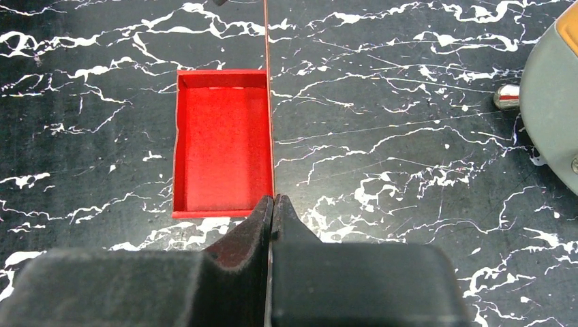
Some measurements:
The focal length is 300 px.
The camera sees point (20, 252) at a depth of 9.4in.
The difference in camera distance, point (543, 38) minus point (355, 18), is -3.4in.
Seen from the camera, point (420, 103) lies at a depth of 11.8in.
